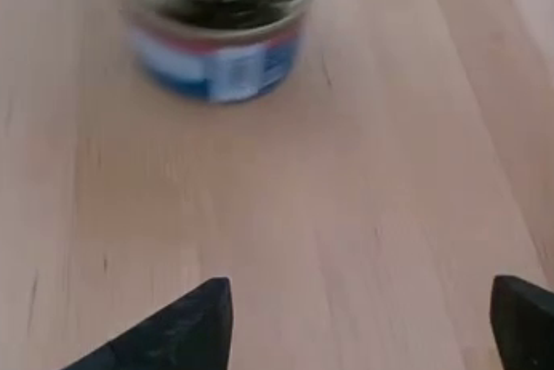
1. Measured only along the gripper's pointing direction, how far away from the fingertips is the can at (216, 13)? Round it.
12 cm
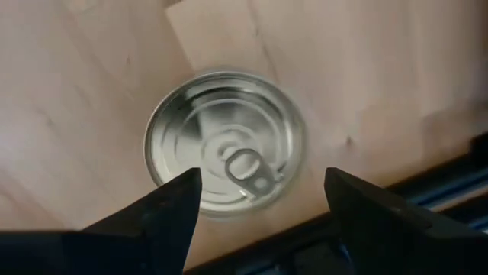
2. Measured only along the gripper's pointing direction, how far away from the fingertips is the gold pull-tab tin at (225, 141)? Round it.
6 cm
